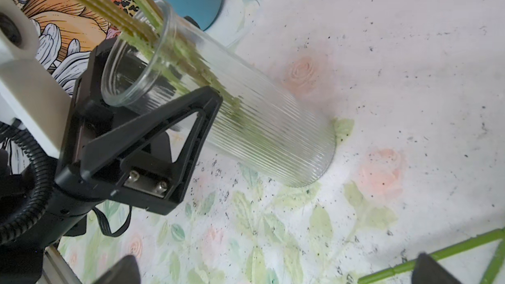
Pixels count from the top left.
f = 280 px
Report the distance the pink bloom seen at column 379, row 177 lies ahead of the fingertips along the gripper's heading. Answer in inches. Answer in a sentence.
Depth-wise, along the approach, the pink bloom seen at column 379, row 177 lies in front of the fingers by 5.5 inches.
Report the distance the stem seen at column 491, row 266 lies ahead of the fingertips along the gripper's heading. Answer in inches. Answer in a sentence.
Depth-wise, along the approach, the stem seen at column 491, row 266 lies in front of the fingers by 2.5 inches.
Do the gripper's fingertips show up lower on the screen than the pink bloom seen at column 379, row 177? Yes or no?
Yes.
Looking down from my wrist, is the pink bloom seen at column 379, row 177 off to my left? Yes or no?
no
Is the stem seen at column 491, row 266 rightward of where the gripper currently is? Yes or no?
yes
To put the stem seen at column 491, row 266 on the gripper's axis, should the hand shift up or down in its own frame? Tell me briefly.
Move the gripper down.
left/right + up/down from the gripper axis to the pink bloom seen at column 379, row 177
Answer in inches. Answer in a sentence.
The gripper should go 3.7 inches to the right and 3.1 inches down.
